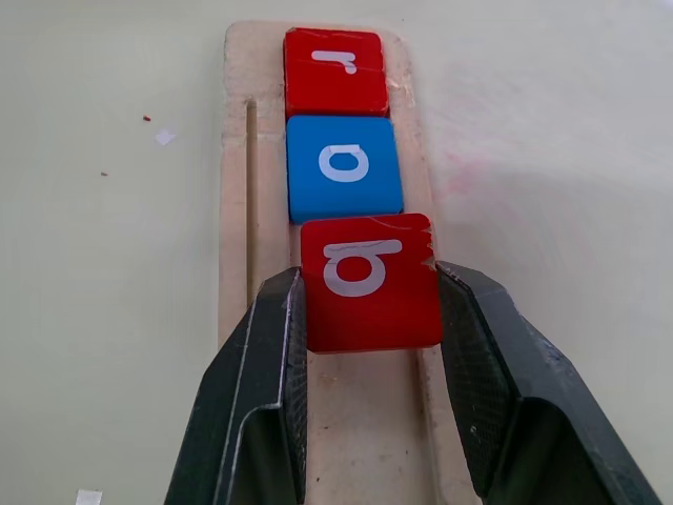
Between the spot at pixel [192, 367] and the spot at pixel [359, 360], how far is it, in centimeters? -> 4.2 cm
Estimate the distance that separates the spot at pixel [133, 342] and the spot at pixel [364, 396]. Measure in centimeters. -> 6.0 cm
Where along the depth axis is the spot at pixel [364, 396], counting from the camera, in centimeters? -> 10.3 cm
